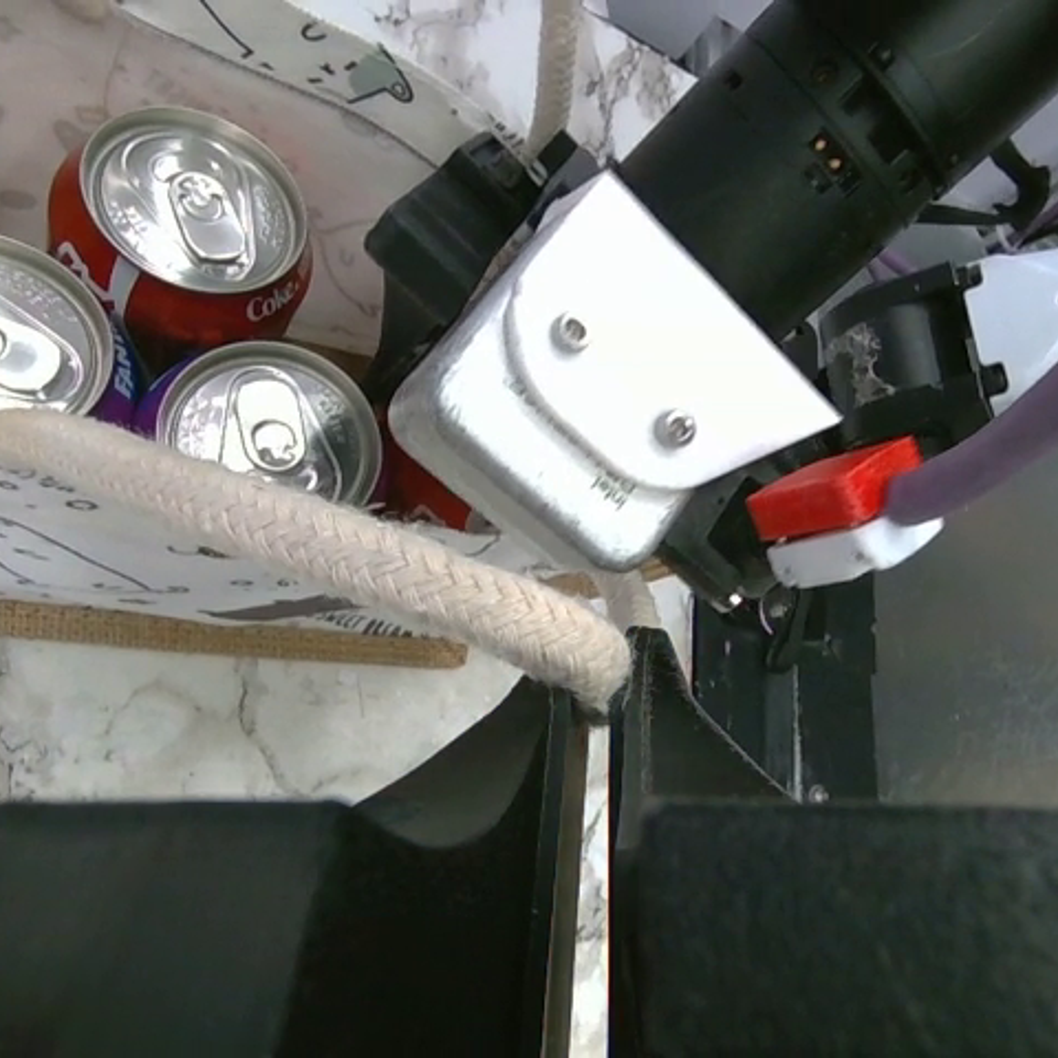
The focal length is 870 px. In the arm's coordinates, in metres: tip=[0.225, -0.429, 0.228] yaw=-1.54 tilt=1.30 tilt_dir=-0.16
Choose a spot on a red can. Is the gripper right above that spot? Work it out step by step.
Red can: pixel (179, 214)
Spot straight below the gripper: (607, 647)
Gap right in the image ≈ -0.078 m
Gap up in the image ≈ 0.122 m
Image right, in the arm's axes = (cos(yaw), sin(yaw)) = (cos(-1.54), sin(-1.54)) = (0.031, -1.000)
Image up, in the arm's axes = (-sin(yaw), cos(yaw)) = (1.000, 0.031)
Move = gap right * image right + gap up * image up = -0.078 * (0.031, -1.000) + 0.122 * (1.000, 0.031) = (0.120, 0.082) m
Target = tip + move = (0.225, -0.429) + (0.120, 0.082) = (0.345, -0.347) m
Length of the move = sqrt(0.120^2 + 0.082^2) = 0.145 m
Lined up (within 0.02 m)? 0.145 >= 0.02, so no
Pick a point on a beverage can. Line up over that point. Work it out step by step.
Beverage can: pixel (20, 329)
Spot straight below the gripper: (607, 647)
Gap right in the image ≈ -0.103 m
Gap up in the image ≈ 0.079 m
Image right, in the arm's axes = (cos(yaw), sin(yaw)) = (cos(-1.54), sin(-1.54)) = (0.031, -1.000)
Image up, in the arm's axes = (-sin(yaw), cos(yaw)) = (1.000, 0.031)
Move = gap right * image right + gap up * image up = -0.103 * (0.031, -1.000) + 0.079 * (1.000, 0.031) = (0.076, 0.105) m
Target = tip + move = (0.225, -0.429) + (0.076, 0.105) = (0.301, -0.324) m
Length of the move = sqrt(0.076^2 + 0.105^2) = 0.130 m
Already lined up (within 0.02 m)? 0.130 >= 0.02, so no
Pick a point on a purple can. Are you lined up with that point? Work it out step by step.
Purple can: pixel (261, 408)
Spot straight below the gripper: (607, 647)
Gap right in the image ≈ -0.051 m
Gap up in the image ≈ 0.076 m
Image right, in the arm's axes = (cos(yaw), sin(yaw)) = (cos(-1.54), sin(-1.54)) = (0.031, -1.000)
Image up, in the arm's axes = (-sin(yaw), cos(yaw)) = (1.000, 0.031)
Move = gap right * image right + gap up * image up = -0.051 * (0.031, -1.000) + 0.076 * (1.000, 0.031) = (0.074, 0.053) m
Target = tip + move = (0.225, -0.429) + (0.074, 0.053) = (0.299, -0.376) m
Length of the move = sqrt(0.074^2 + 0.053^2) = 0.091 m
Lined up (within 0.02 m)? 0.091 >= 0.02, so no
